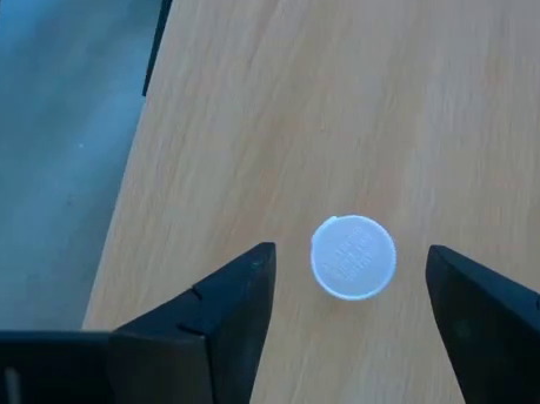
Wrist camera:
1. Measure the gap from the fingertips to the white cap.
approximately 1.0 centimeters
